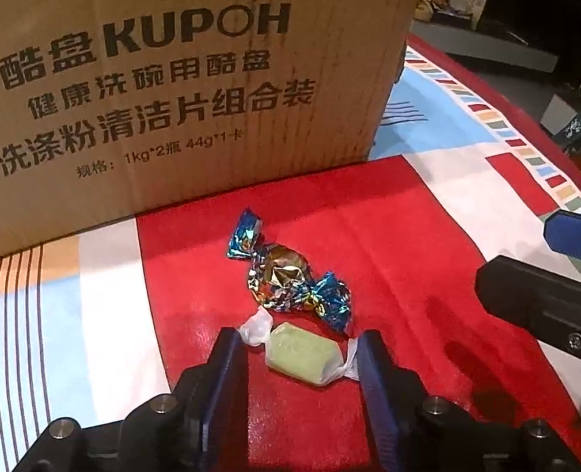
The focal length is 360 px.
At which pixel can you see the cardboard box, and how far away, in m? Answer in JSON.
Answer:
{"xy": [143, 48], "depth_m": 0.099}

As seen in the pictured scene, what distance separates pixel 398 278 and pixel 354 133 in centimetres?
7.8

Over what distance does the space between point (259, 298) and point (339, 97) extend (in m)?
0.095

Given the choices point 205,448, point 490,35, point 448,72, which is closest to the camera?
point 205,448

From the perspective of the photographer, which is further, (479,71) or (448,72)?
(479,71)

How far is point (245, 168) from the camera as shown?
0.544 feet

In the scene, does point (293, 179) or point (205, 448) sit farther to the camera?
point (293, 179)

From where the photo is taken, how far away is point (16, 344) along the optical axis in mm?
112

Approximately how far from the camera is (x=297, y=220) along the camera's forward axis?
0.554 ft

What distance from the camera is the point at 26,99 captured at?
0.297 feet

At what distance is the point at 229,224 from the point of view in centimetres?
16.4

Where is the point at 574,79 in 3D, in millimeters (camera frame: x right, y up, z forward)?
(2971, 1695, 2558)

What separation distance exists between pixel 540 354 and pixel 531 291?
8.5 cm

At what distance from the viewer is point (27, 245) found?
0.139m

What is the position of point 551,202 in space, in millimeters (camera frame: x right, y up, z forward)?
(190, 27, 206)

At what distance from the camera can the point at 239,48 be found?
11.5cm

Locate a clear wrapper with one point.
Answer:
(301, 360)

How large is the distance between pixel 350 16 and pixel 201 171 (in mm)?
93

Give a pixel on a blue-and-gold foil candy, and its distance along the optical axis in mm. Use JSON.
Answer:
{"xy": [287, 276], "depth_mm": 130}

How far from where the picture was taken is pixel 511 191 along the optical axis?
20.6cm
